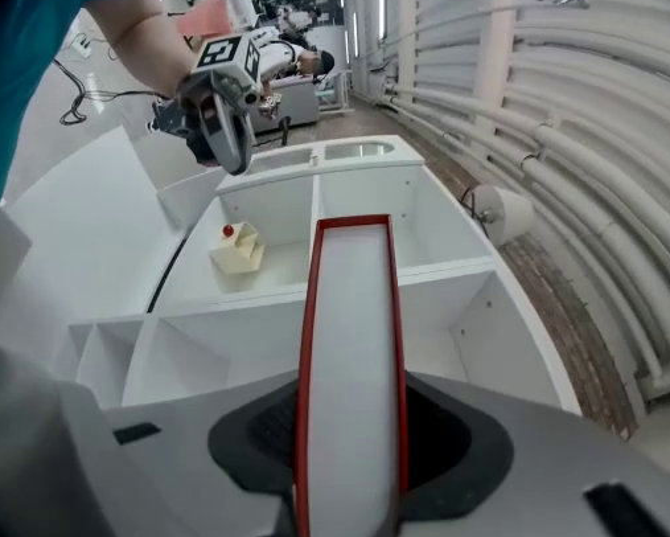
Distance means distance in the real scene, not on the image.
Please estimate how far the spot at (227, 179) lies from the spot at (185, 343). The distance of the spot at (227, 179) from the spot at (185, 343) is about 52.1 cm.
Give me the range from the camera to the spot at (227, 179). The spot at (227, 179) sits 61.6 cm from the camera.
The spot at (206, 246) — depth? The distance between the camera and the spot at (206, 246) comes out to 50.4 cm.
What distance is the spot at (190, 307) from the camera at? The spot at (190, 307) is at a depth of 30.6 cm.
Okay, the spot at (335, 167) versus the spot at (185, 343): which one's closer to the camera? Of the two, the spot at (335, 167) and the spot at (185, 343), the one nearest the camera is the spot at (185, 343).
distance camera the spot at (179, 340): From where the picture was taken, the spot at (179, 340) is about 34.4 cm away.
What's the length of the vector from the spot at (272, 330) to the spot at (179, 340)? The spot at (272, 330) and the spot at (179, 340) sit about 20.8 cm from each other.
